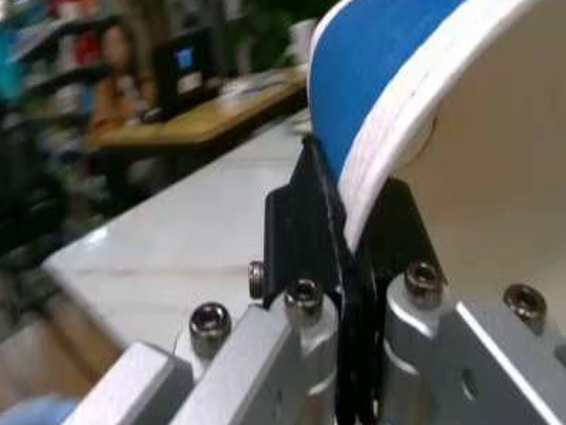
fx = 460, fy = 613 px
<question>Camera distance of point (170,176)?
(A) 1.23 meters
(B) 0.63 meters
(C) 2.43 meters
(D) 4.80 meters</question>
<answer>C</answer>
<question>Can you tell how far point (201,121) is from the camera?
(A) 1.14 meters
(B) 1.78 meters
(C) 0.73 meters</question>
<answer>B</answer>
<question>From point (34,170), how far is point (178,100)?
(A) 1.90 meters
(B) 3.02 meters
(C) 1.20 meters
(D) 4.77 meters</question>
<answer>A</answer>
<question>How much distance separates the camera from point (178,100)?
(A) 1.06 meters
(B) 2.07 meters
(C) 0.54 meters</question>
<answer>B</answer>
